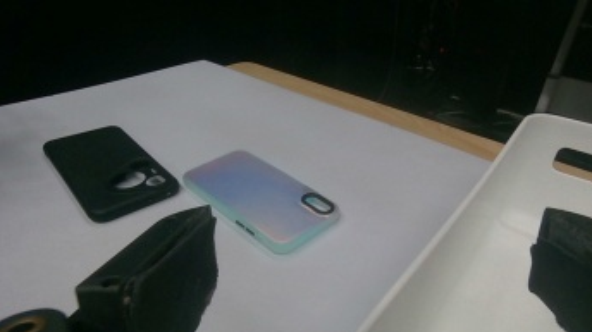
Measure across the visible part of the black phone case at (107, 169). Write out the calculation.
True span ≈ 8.0 cm
Endpoints: (72, 193), (139, 148)
Span in the image = √((139 − 72)² + (193 − 148)²) = 81 px
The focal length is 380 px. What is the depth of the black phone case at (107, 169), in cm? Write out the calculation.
Distance = focal length × true span / span in the image = 380 × 8.0 / 81 = 37.5 cm
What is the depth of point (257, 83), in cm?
58.8
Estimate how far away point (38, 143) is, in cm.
40.5
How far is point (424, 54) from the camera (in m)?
1.940
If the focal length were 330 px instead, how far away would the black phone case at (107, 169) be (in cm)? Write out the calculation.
Distance = focal length × true span / span in the image = 330 × 8.0 / 81 = 32.6 cm
